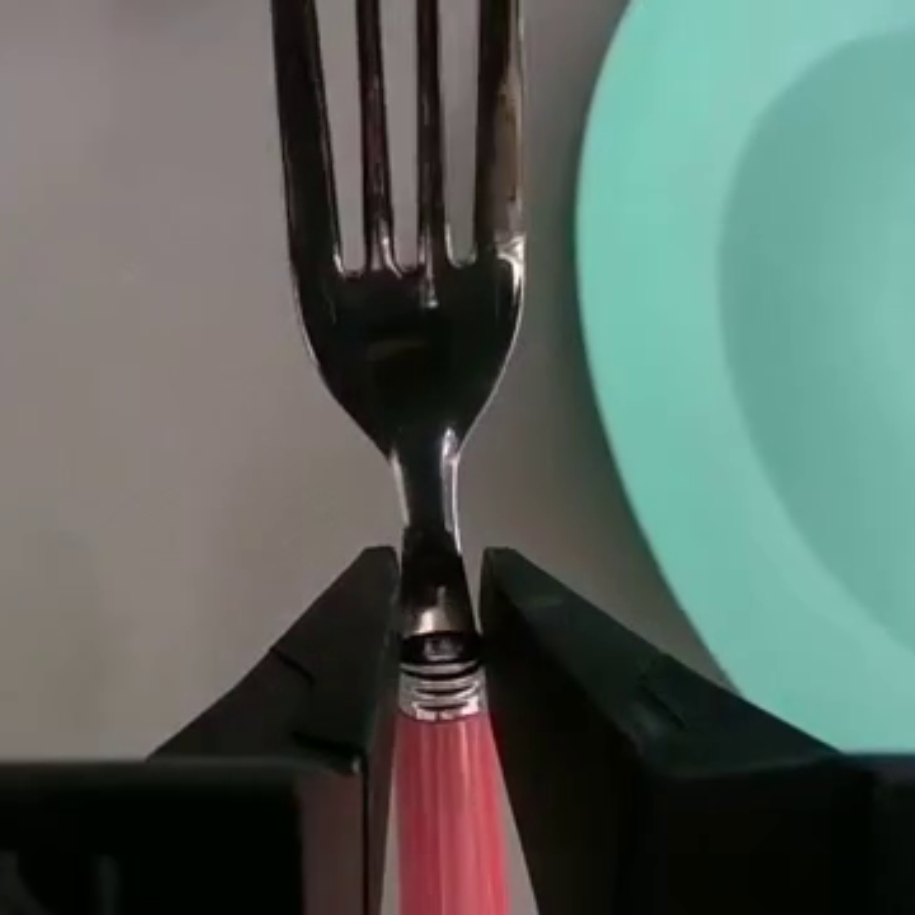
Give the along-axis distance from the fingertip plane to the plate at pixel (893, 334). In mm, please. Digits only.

100

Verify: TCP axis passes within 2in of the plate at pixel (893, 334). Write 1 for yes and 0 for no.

0

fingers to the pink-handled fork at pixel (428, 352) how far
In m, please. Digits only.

0.033

